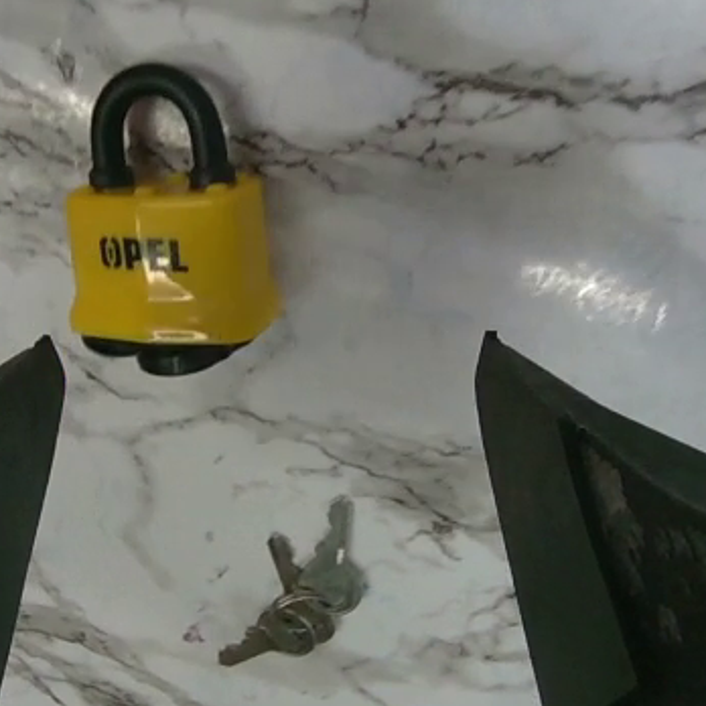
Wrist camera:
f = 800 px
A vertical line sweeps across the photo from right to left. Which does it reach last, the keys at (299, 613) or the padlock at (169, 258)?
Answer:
the padlock
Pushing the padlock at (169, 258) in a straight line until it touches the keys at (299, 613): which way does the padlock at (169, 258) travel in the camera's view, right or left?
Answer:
right
